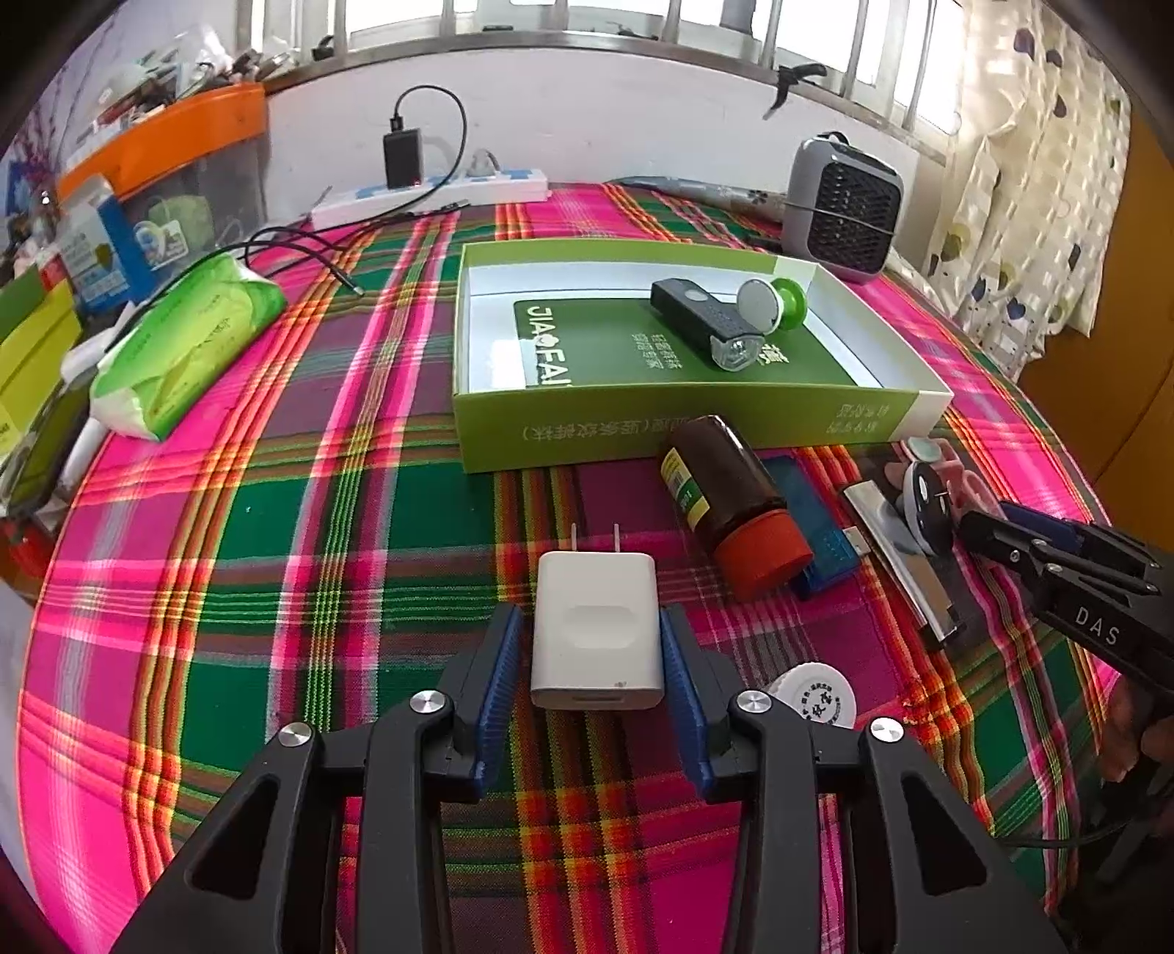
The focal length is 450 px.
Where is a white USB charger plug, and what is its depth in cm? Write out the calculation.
Position in the image: (596, 607)
Endpoints: (535, 617), (658, 617)
Apparent size = 658 - 535 = 123 px
True size ≈ 3.1 cm
Distance from the camera = focal length * true size / apparent size = 450 * 3.1 / 123 = 11.3 cm
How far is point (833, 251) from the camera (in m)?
0.31
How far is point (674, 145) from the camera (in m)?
0.45
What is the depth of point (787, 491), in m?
0.15
